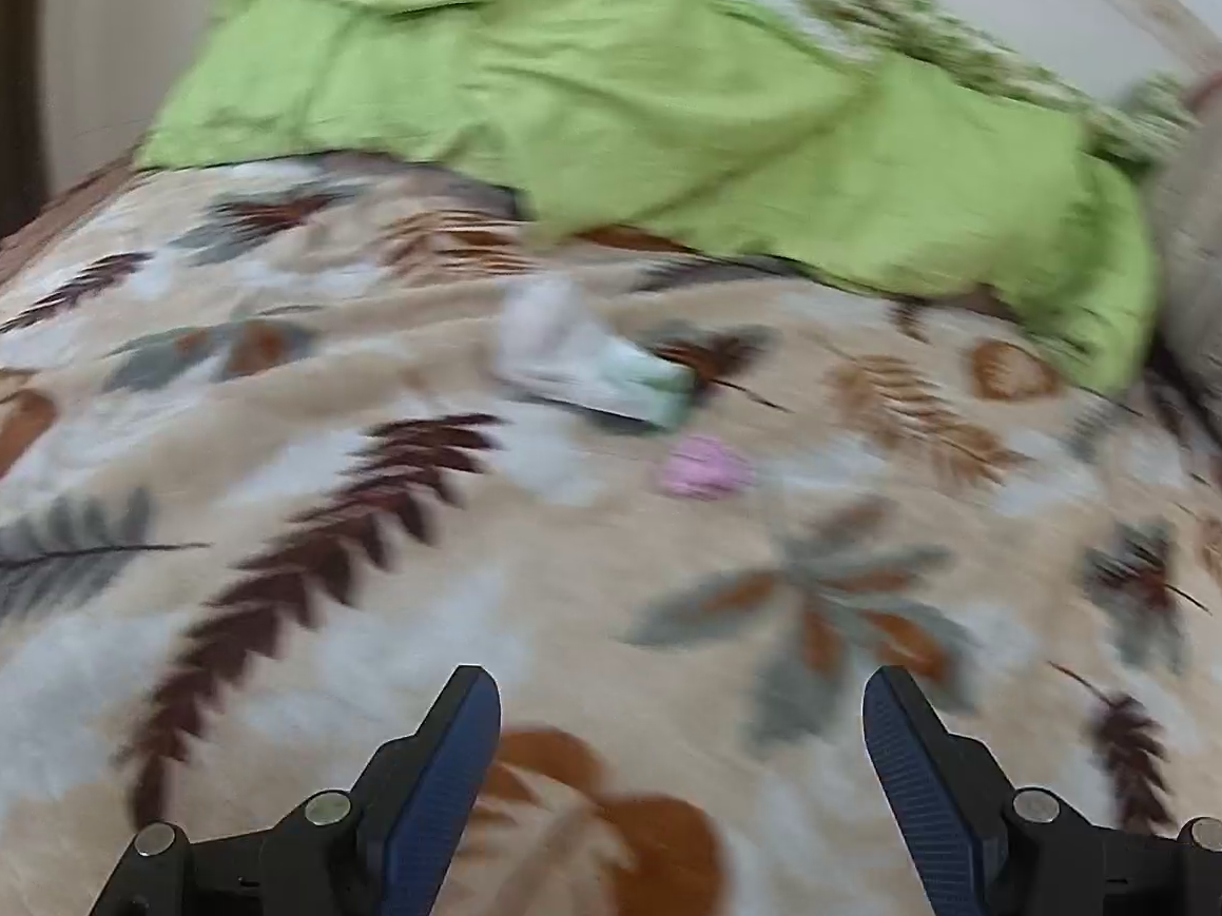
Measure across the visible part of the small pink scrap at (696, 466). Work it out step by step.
Real span ~ 4.5 cm
Opposite edges: (665, 462), (752, 475)
Apparent span = sqrt((752 - 665)**2 + (475 - 462)**2) = 88 px
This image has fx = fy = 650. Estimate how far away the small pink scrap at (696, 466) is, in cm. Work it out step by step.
Distance from the camera = focal length * real span / apparent span = 650 * 4.5 / 88 = 33.2 cm
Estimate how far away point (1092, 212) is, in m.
0.585
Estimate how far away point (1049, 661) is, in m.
0.284
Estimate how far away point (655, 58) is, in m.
0.424
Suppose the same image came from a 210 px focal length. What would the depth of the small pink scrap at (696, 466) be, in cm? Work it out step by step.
Distance from the camera = focal length * real span / apparent span = 210 * 4.5 / 88 = 10.7 cm
